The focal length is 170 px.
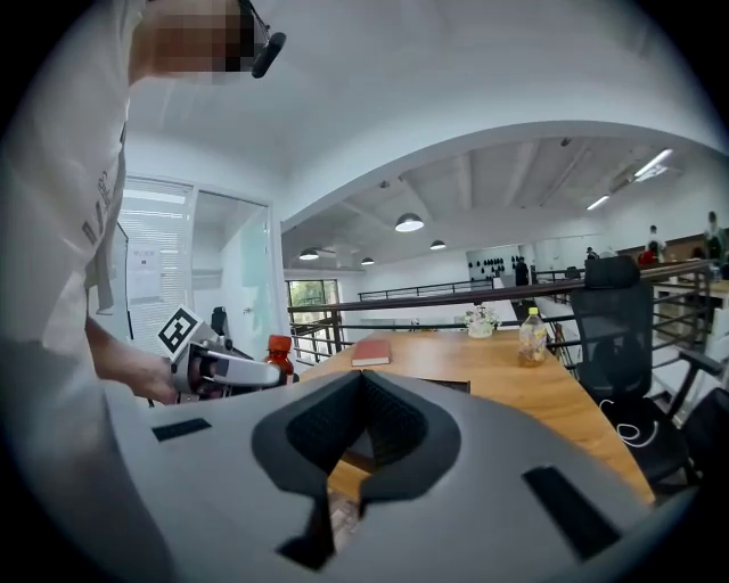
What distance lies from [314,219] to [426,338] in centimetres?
497.7

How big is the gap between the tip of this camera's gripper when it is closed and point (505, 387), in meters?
0.57

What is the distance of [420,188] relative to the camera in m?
4.13

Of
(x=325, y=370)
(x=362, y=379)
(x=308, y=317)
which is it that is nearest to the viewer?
(x=362, y=379)

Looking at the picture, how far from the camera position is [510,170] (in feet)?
9.77

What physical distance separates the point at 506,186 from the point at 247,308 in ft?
22.34

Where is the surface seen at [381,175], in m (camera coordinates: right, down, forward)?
(0.133, -1.069, 1.464)

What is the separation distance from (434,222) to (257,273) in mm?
6087

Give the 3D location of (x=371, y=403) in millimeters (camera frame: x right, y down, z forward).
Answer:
(3, 72, 95)

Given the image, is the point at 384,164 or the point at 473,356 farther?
the point at 384,164

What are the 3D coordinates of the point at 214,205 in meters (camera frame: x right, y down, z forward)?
(-1.870, -1.014, 1.574)

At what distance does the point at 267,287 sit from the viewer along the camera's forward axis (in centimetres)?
200.5

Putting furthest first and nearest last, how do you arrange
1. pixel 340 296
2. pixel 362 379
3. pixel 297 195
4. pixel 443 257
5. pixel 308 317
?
pixel 340 296 > pixel 443 257 > pixel 308 317 > pixel 297 195 > pixel 362 379

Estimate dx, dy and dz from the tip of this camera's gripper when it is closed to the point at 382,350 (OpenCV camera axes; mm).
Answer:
(81, 254, 709)

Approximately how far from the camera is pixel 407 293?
7128 millimetres

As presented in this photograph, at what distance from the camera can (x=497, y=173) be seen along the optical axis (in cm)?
323.7

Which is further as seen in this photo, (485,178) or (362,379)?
(485,178)

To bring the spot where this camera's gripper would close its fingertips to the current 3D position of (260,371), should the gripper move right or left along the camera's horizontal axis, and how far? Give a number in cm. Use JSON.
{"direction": "left", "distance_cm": 11.1}

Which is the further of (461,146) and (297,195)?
(297,195)

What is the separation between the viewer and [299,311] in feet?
6.89

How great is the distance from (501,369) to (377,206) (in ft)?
16.53

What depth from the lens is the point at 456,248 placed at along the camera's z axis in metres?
5.96

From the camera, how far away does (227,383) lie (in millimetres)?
143

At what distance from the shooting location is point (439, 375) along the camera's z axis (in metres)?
0.56

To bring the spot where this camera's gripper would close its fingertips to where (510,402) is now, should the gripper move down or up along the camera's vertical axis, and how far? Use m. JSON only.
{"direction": "down", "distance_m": 0.254}

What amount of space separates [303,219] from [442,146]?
1828 millimetres

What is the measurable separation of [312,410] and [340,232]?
20.418 ft
